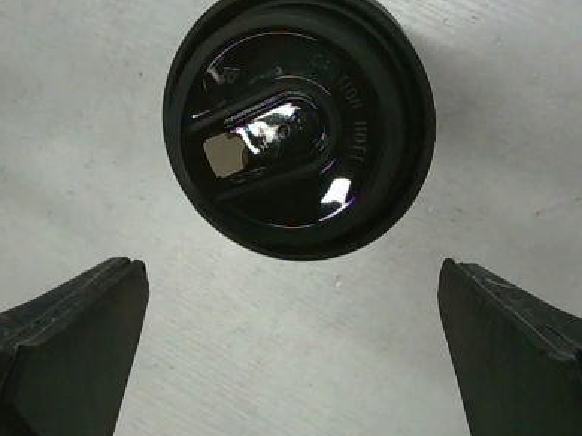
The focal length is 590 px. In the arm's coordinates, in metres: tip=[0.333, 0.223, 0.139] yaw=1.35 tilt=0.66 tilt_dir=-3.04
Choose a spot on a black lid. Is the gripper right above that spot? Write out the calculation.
Black lid: pixel (300, 109)
Where the gripper would land: (305, 205)
Gap right in the image ≈ -0.001 m
Gap up in the image ≈ 0.029 m
Image right, in the arm's axes = (cos(yaw), sin(yaw)) = (cos(1.35), sin(1.35)) = (0.219, 0.976)
Image up, in the arm's axes = (-sin(yaw), cos(yaw)) = (-0.976, 0.219)
Move = gap right × image right + gap up × image up = -0.001 × (0.219, 0.976) + 0.029 × (-0.976, 0.219) = (-0.029, 0.005) m
New position = tip + move = (0.333, 0.223) + (-0.029, 0.005) = (0.304, 0.228) m
Length of the move = √((-0.029)² + 0.005²) = 0.029 m
Lined up (within 0.02 m)? 0.029 ≥ 0.02, so no
